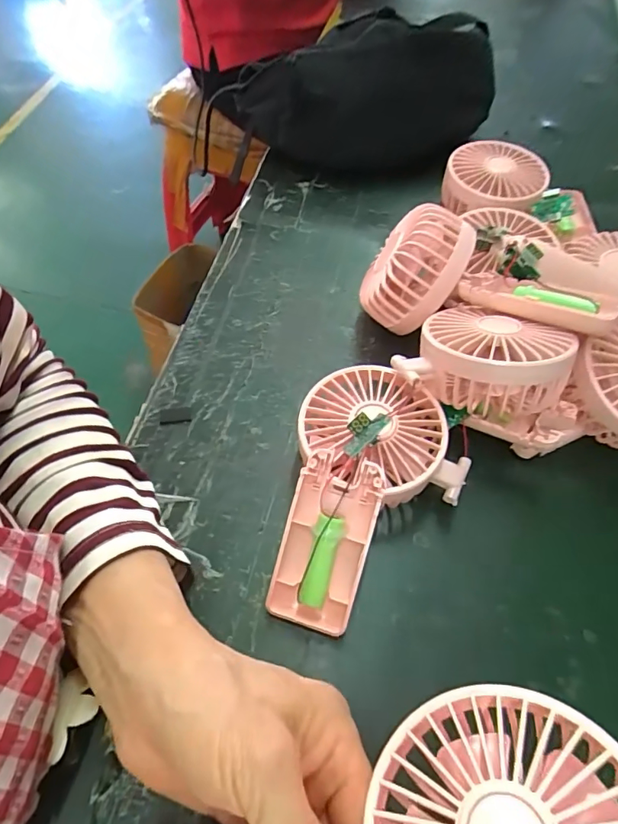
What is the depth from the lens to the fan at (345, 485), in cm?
29.0
